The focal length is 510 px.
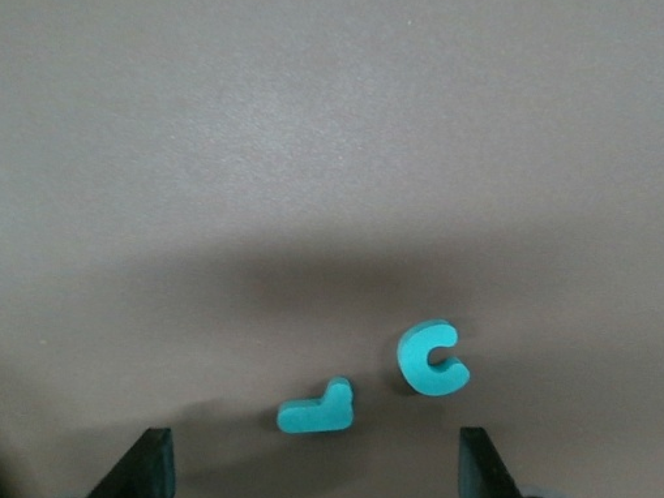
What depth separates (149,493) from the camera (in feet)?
0.440

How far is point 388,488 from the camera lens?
17.8cm

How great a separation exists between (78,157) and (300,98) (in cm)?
7.5

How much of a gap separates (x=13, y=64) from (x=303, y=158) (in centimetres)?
9.7

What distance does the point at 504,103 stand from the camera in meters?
0.168

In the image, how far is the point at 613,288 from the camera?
0.173 metres

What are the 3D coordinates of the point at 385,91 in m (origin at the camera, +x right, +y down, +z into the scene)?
(0.018, -0.052, 0.167)

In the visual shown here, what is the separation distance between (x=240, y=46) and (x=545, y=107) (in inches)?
4.08

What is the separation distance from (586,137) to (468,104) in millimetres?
42

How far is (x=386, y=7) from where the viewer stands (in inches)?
6.49

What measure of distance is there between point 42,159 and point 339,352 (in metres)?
0.117

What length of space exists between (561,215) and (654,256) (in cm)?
3.7

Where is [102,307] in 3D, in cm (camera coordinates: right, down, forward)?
(-7.7, 1.9, 17.1)

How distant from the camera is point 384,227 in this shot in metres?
0.170

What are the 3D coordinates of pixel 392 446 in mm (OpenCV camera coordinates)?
(21, 69, 176)

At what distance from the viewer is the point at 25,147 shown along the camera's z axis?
0.546ft

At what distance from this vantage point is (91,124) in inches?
6.54

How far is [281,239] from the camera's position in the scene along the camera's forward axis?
0.558 ft
